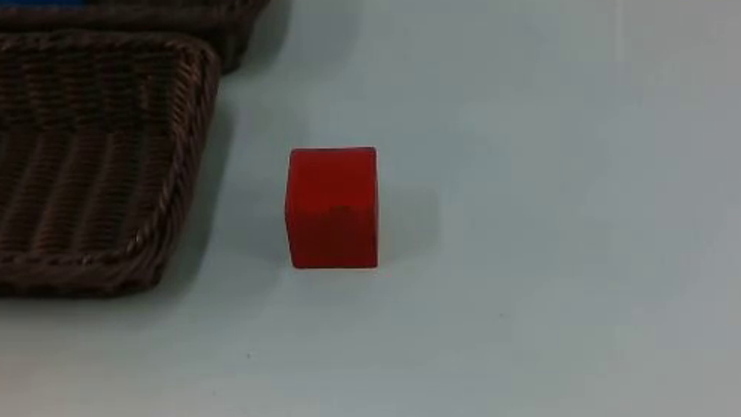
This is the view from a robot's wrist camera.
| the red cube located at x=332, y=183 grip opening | 4.9 centimetres |
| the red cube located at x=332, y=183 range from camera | 49.3 centimetres |
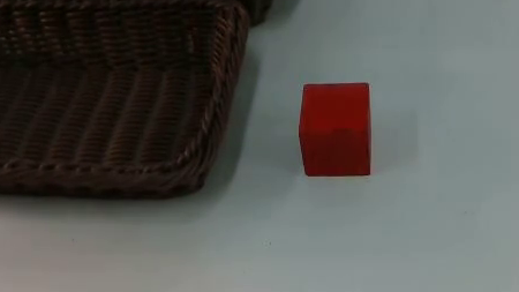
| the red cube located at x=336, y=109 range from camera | 49.4 centimetres |
